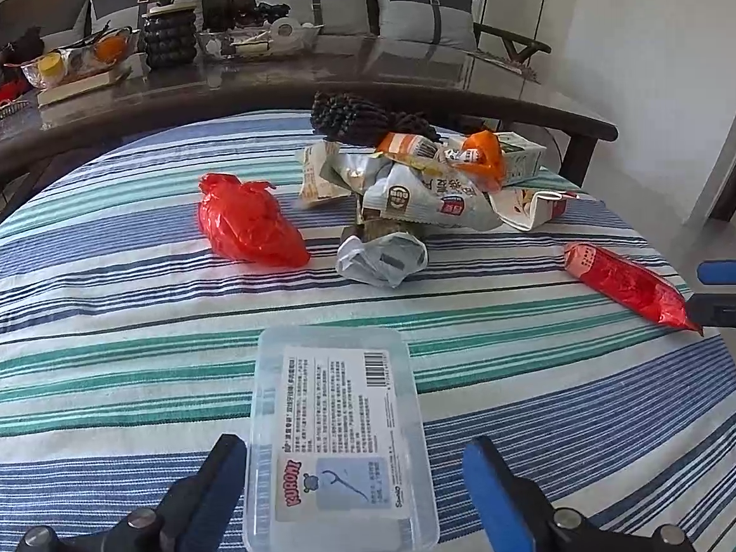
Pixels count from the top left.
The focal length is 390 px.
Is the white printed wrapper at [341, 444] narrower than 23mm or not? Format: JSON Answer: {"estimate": false}
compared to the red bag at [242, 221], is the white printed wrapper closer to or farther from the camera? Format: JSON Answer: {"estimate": "closer"}
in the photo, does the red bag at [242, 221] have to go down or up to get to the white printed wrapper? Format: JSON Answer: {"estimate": "down"}
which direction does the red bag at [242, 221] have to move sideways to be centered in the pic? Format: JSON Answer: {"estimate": "right"}
